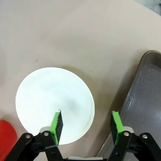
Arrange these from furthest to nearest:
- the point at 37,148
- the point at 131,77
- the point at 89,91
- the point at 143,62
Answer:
the point at 131,77, the point at 143,62, the point at 89,91, the point at 37,148

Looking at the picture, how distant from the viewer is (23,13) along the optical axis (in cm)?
19.1

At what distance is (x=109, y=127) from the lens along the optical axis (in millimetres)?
208

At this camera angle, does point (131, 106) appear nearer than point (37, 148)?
No

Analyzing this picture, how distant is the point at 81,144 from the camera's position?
0.214 m

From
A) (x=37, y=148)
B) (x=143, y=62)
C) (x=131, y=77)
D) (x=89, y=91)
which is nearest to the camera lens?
(x=37, y=148)

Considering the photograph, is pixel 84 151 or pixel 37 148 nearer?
pixel 37 148

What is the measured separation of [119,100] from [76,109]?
76mm

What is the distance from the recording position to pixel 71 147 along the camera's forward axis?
0.706 ft

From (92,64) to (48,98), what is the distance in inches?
3.68

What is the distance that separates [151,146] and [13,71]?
0.233 m

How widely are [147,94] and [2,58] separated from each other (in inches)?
11.02

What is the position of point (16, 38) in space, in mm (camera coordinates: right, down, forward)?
(-118, -79, 197)

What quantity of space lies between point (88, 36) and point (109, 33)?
36 mm

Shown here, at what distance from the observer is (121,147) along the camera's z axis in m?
0.079

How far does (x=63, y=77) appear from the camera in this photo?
0.545 feet

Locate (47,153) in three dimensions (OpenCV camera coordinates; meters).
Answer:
(-0.024, 0.053, 0.075)

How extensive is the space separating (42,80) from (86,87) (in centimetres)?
6.7

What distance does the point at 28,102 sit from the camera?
0.567 feet

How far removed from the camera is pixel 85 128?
0.161 metres

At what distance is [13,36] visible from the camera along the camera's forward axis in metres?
0.196

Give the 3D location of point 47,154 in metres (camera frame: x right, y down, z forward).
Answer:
(-0.024, 0.053, 0.074)

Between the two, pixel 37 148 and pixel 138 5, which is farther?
pixel 138 5
